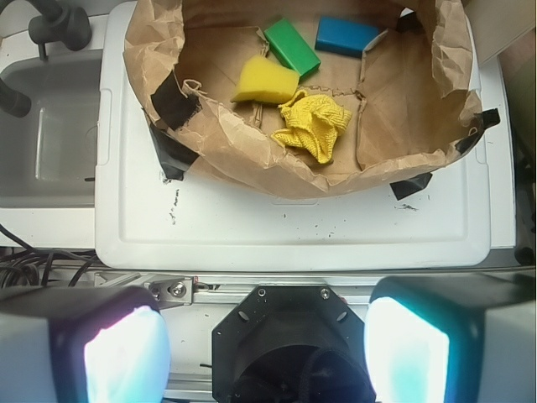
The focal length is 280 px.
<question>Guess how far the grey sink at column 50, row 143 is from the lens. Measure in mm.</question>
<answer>362mm</answer>
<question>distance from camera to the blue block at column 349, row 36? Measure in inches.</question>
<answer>10.9in</answer>
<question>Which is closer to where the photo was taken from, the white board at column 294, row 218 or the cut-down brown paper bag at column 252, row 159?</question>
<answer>The cut-down brown paper bag</answer>
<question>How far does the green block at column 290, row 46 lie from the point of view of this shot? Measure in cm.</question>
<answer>27.8cm</answer>
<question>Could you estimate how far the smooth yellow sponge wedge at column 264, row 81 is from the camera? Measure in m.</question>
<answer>0.258m</answer>
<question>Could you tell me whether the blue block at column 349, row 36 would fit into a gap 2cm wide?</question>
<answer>No</answer>
